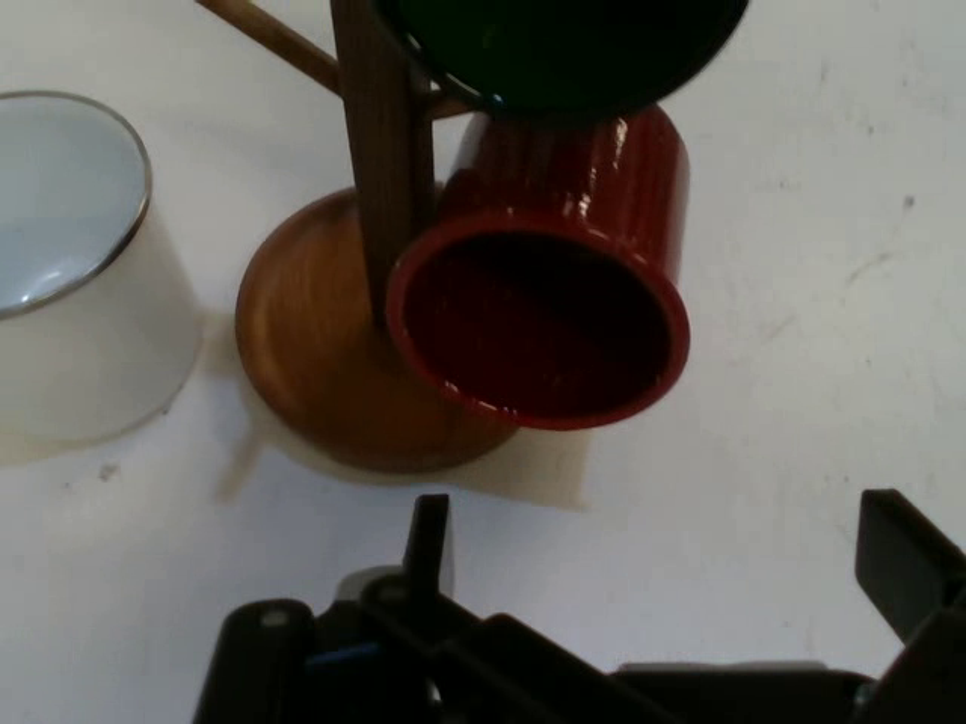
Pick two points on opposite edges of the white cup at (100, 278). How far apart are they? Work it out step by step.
Physical size ≈ 13.5 cm
Endpoints: (100, 104), (100, 436)
Size in pixels = 436 - 104 = 332 px
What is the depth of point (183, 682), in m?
0.335
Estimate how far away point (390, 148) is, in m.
0.301
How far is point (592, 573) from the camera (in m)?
0.357
